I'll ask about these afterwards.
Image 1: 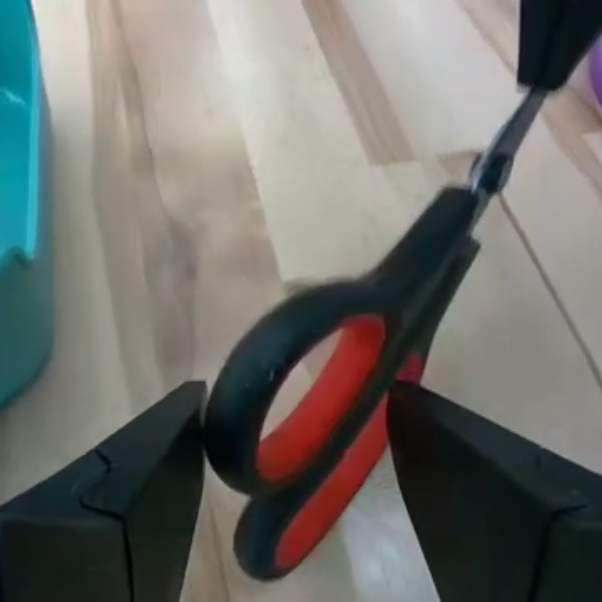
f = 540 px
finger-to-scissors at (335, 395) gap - 0.3 inches
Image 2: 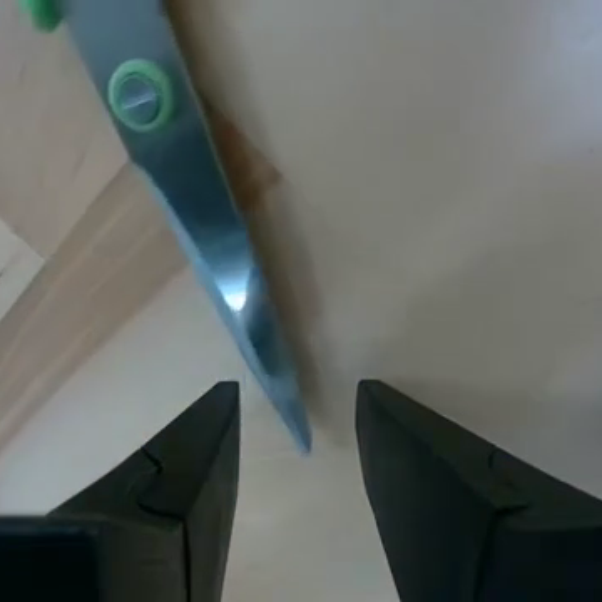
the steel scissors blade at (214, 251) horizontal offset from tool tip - 0.6 inches to the left
